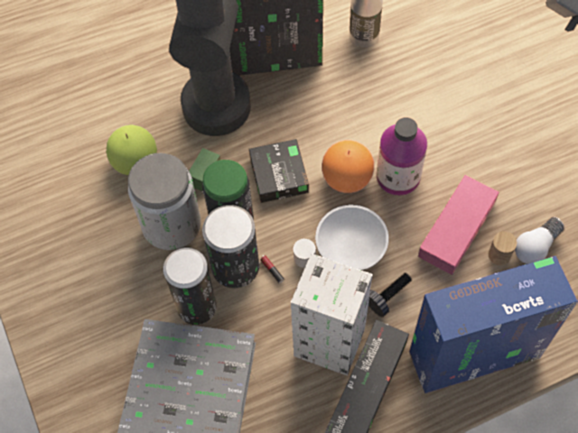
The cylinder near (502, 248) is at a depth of one hundred twenty-three centimetres.
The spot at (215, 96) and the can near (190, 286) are thirty-two centimetres apart.
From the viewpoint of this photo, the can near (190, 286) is one hundred twelve centimetres away.
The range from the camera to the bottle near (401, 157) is one hundred twenty-three centimetres.
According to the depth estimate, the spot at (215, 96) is one hundred thirty-one centimetres from the camera.
